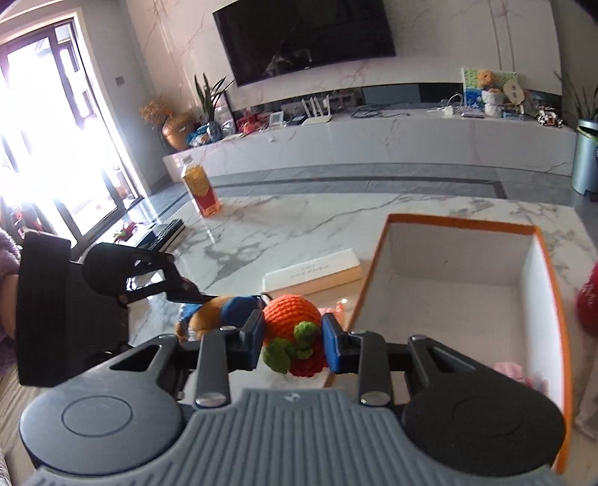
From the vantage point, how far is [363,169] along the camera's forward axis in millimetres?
1686

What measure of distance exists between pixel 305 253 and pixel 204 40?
220.0 centimetres

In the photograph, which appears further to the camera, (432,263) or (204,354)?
(432,263)

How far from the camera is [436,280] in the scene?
384mm

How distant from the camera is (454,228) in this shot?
1.051ft

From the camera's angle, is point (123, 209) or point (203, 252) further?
point (123, 209)

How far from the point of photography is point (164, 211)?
210.0 cm

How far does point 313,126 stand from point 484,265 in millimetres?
1624

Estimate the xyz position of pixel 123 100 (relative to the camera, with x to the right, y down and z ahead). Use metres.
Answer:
(-1.665, -1.467, 2.047)

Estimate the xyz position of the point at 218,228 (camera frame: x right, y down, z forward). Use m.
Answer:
(-0.197, -0.057, 0.696)

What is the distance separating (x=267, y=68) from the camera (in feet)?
5.493

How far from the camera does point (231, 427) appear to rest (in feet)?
0.147

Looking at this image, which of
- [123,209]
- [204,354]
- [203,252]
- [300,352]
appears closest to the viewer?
[204,354]

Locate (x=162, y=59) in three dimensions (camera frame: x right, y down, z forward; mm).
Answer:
(-1233, -1776, 1931)

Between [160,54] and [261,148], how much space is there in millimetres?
1457

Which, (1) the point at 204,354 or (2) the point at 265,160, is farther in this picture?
(2) the point at 265,160

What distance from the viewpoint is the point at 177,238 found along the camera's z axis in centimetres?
71.9

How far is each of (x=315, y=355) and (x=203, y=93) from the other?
2.385 m

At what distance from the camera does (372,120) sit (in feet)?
5.016

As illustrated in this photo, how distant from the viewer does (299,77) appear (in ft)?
5.642

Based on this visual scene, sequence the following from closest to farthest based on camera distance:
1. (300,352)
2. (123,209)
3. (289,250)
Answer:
(300,352) → (289,250) → (123,209)

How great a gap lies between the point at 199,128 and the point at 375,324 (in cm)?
238.7

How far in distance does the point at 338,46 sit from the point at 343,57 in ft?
0.279
